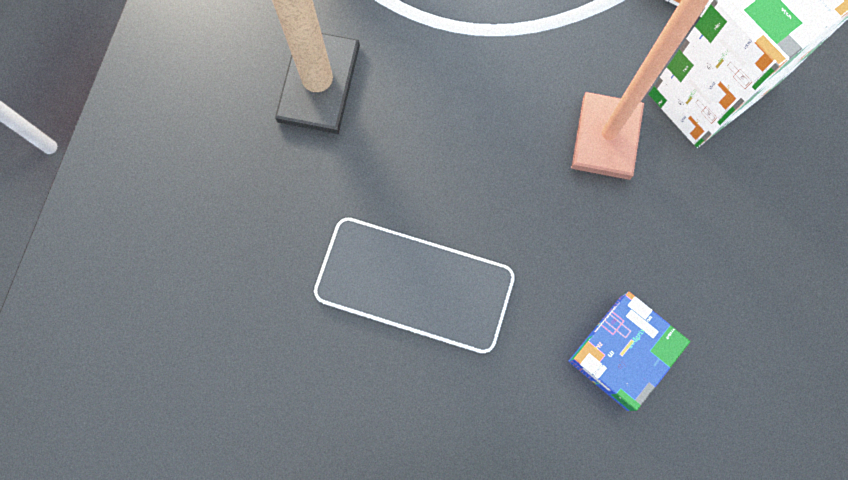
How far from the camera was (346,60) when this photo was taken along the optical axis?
693 millimetres

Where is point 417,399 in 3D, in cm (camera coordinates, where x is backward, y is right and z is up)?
(-64.2, -0.5, -13.1)

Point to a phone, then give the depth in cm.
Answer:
(415, 285), 65.4 cm

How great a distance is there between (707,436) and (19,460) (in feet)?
1.827

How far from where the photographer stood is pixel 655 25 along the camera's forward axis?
2.349 ft

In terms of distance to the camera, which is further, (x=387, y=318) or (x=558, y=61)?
(x=558, y=61)

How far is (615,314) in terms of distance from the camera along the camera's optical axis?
0.628m

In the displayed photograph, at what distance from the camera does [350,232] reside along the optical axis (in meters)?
0.665

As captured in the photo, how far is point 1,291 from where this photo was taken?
146.8cm

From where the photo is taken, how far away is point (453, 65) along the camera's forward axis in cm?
70.8

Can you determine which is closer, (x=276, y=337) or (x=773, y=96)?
(x=276, y=337)

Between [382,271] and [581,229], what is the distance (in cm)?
17.5

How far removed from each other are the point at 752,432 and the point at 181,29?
0.606m

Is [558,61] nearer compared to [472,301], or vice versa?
[472,301]

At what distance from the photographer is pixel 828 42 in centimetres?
71.2

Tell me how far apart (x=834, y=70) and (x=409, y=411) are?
0.486 metres

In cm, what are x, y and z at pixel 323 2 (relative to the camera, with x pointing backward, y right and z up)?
(-72.2, -9.3, 21.9)

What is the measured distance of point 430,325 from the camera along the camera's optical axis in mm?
647
